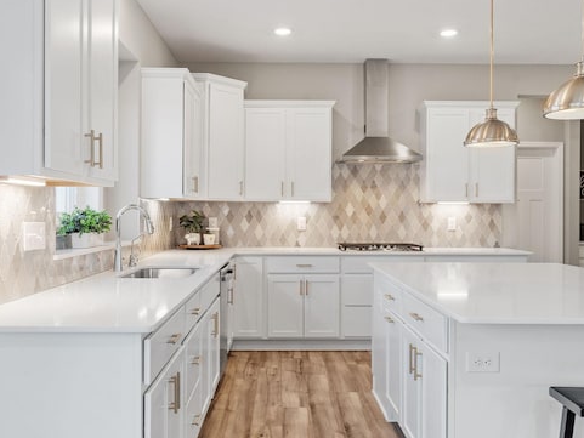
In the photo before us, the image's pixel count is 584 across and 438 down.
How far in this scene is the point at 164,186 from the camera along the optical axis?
3.84 m

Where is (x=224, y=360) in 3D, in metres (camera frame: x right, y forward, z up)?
(-0.51, 3.78, -1.06)

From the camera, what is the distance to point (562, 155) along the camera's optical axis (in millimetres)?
6141

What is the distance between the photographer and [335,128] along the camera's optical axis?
17.1 ft

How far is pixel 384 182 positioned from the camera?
524 centimetres

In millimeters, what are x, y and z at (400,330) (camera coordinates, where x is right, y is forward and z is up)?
(568, 2678, -587)

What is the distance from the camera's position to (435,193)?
494 cm

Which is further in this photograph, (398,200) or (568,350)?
(398,200)

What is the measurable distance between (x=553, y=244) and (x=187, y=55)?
188 inches

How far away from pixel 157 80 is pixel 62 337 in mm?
2646

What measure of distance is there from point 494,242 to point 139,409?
4.54 meters

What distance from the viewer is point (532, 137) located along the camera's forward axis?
6.28 m

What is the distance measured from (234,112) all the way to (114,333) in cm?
343

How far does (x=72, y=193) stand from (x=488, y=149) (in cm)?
371

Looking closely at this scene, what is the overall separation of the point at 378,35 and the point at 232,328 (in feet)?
9.37

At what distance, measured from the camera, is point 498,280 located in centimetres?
262

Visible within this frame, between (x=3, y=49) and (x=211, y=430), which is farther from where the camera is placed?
(x=211, y=430)

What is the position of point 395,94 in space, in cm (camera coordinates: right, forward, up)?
(106, 522, 129)

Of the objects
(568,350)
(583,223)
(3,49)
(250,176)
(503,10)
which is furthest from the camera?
(583,223)

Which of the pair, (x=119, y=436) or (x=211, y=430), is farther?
(x=211, y=430)

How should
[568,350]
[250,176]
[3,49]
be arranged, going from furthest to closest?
[250,176] → [568,350] → [3,49]

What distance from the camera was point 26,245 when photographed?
2.10m

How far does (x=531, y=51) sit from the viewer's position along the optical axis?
4823 millimetres
